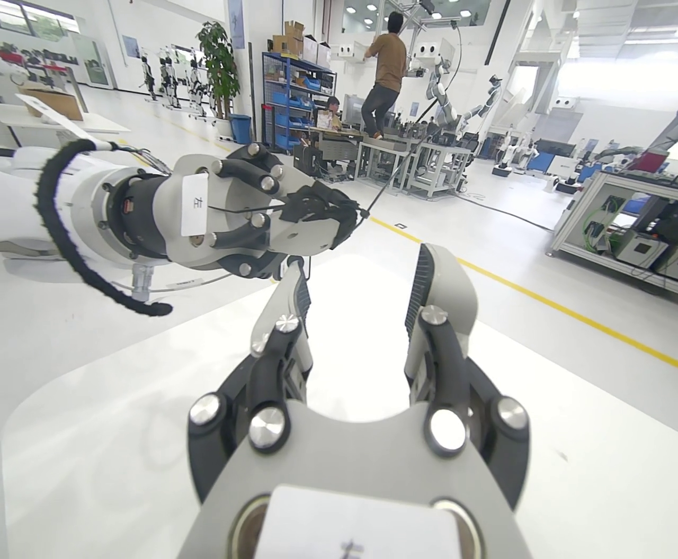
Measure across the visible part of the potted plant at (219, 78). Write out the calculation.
Actual size ≈ 53.4 cm
Endpoints: (209, 81), (237, 75)
Size in the image = sqrt((237 - 209)^2 + (81 - 75)^2) = 29 px
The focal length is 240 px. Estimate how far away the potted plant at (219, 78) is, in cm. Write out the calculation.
Depth = focal length * actual size / size in the image = 240 * 53.4 / 29 = 441.9 cm
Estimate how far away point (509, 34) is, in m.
4.856
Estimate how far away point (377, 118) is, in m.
3.627
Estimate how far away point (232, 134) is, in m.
4.706
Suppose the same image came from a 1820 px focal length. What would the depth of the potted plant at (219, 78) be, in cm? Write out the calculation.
Depth = focal length * actual size / size in the image = 1820 * 53.4 / 29 = 3351.3 cm
